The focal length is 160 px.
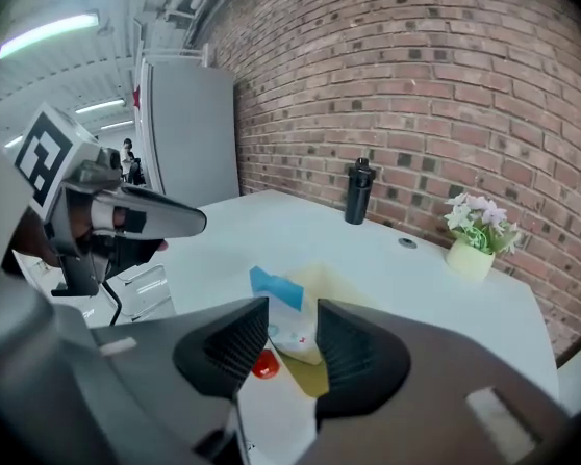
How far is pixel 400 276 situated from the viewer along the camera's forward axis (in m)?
0.293

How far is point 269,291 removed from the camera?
0.137m

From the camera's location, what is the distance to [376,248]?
38.5 centimetres

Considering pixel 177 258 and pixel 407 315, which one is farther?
pixel 177 258

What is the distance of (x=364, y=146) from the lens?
461 millimetres

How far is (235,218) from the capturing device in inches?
21.34

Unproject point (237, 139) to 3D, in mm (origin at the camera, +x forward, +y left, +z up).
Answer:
(980, 377, 655)

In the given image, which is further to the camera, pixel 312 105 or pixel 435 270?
pixel 312 105

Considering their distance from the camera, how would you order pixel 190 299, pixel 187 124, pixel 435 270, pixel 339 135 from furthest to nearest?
pixel 187 124 → pixel 339 135 → pixel 435 270 → pixel 190 299

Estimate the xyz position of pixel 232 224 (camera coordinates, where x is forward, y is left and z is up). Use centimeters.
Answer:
(50.8, 19.4, 2.7)

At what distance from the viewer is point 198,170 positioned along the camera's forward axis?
2.660 ft

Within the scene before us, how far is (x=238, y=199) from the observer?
0.734m

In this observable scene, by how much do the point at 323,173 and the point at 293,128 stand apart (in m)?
0.263

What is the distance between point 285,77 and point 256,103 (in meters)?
0.254

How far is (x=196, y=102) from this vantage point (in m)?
0.629

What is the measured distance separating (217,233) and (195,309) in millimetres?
262

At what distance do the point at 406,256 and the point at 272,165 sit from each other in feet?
2.505

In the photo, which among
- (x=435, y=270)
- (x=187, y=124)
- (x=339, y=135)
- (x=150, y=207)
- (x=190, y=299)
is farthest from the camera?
(x=187, y=124)

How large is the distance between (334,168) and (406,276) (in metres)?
0.460

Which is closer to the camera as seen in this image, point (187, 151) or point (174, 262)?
point (174, 262)

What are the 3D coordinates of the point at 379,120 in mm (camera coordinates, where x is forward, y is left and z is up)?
(390, -285, 357)

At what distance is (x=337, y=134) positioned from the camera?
0.511 meters

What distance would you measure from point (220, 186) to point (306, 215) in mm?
691
